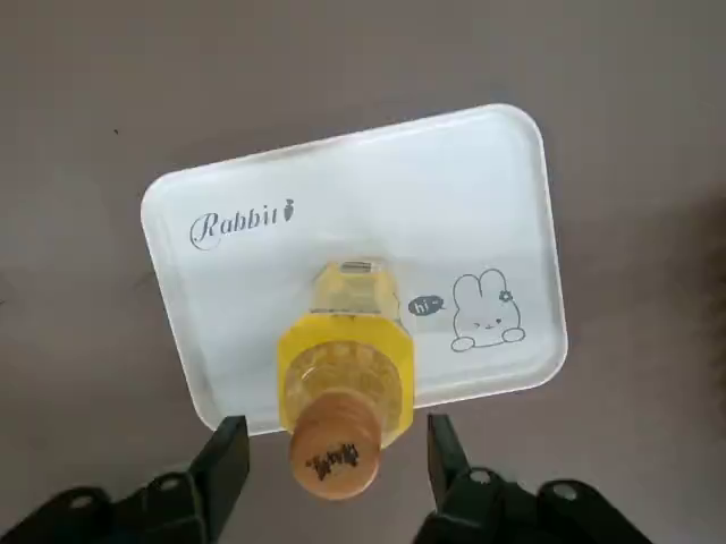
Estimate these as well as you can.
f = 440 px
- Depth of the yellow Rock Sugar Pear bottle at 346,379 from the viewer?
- 15.6 centimetres
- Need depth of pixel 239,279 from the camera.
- 35.0 centimetres
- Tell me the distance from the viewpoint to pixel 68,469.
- 38.6 centimetres
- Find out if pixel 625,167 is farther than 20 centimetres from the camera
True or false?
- true
